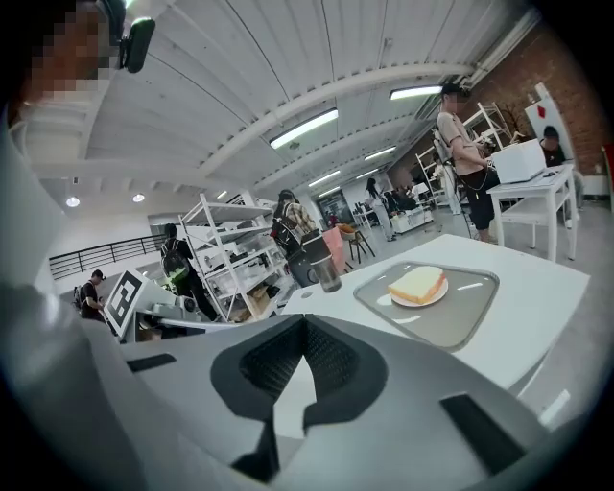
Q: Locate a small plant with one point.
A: This image doesn't seem to have a small plant in it.
